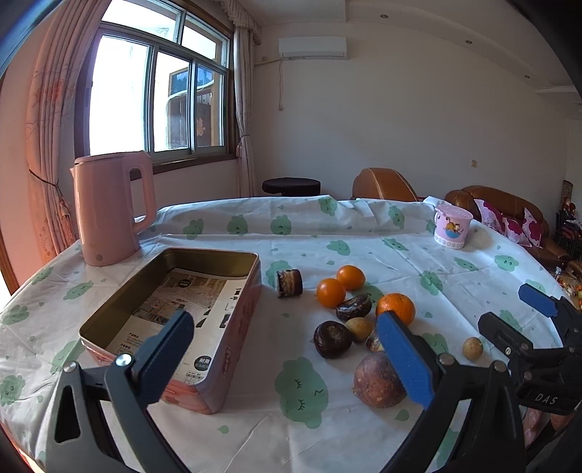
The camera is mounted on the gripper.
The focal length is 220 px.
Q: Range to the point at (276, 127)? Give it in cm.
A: 233.8 centimeters
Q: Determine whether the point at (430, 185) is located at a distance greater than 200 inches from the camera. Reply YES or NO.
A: NO
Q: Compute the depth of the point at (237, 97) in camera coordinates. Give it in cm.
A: 190.1 centimeters
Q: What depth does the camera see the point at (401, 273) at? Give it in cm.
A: 31.6 centimeters
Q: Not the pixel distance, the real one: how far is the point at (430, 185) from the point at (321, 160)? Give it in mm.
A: 1380 millimeters
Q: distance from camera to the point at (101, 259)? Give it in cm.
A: 32.2 centimeters
